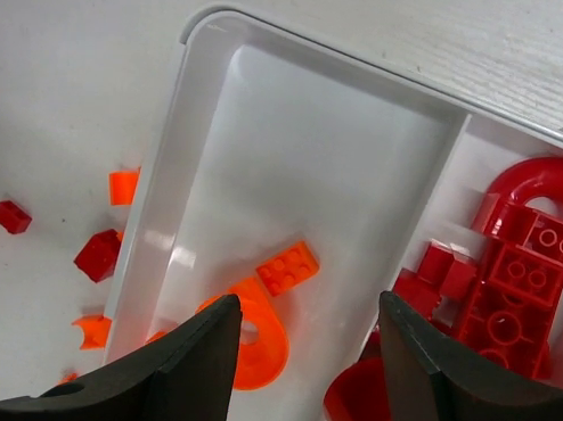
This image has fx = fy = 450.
Right or left: which direction should I push the tiny red brick seen at column 9, row 215 to widen its gap from the photo's centre line?
Left.
Would taping a card over the right half of the image leave the tiny red brick seen at column 9, row 215 mostly uncovered?
Yes.
